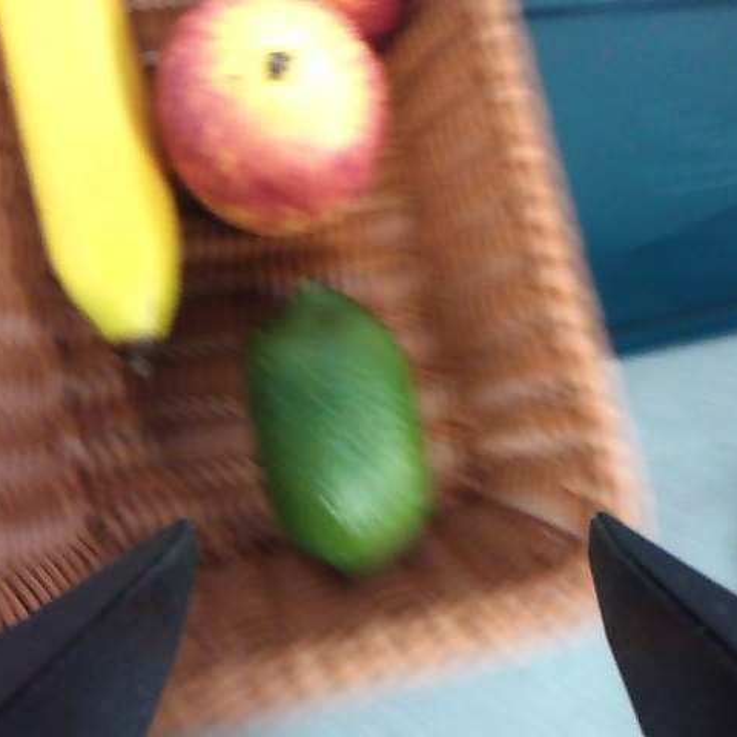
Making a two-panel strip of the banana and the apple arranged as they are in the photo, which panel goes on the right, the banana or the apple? the apple
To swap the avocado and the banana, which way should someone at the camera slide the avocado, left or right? left
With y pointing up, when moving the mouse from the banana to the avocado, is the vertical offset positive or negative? negative
